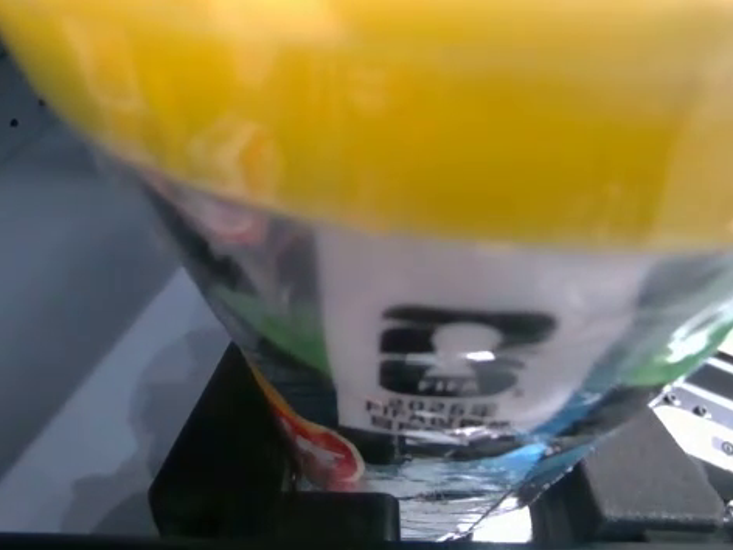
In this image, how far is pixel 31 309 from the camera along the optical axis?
28.2cm

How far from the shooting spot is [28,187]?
1.077 feet

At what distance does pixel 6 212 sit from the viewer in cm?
31.6

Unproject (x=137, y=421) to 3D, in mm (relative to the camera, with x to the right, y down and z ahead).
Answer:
(-113, 73, 252)

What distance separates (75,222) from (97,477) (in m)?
0.159

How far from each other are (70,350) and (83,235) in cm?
7.7

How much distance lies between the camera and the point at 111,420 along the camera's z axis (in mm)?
252

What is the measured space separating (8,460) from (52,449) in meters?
0.019

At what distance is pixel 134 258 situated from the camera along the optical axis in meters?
0.305

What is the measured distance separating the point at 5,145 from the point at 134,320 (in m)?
0.163

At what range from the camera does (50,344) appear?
0.272m

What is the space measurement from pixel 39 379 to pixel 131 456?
0.067 meters

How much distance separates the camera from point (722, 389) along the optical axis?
0.372m

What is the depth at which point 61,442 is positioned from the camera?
0.245 metres

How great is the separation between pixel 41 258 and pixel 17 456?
116 mm

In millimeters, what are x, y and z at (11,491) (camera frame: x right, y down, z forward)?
(-162, 99, 231)

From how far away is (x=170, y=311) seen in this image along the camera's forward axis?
28.7 cm

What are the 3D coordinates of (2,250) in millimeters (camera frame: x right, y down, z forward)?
(-216, -14, 301)
